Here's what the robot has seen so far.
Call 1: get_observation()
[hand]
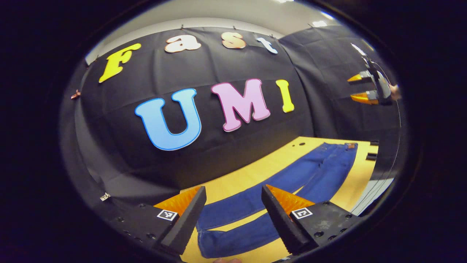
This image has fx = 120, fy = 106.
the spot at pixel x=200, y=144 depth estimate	25.2 inches
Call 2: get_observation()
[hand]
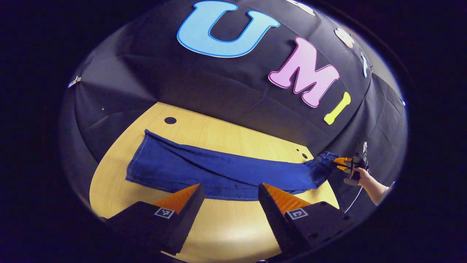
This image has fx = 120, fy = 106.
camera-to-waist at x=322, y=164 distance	18.6 inches
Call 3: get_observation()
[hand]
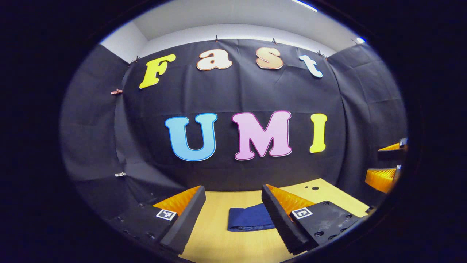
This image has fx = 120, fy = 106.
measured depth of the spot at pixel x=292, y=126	17.9 inches
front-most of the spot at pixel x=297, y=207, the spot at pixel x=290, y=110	The spot at pixel x=297, y=207
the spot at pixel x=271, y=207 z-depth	3.2 inches
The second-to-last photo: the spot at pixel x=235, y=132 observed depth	22.4 inches
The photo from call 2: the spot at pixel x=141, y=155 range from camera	10.9 inches
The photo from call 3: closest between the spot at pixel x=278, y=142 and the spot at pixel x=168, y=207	The spot at pixel x=168, y=207
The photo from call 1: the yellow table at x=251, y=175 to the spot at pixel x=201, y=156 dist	13.0 inches
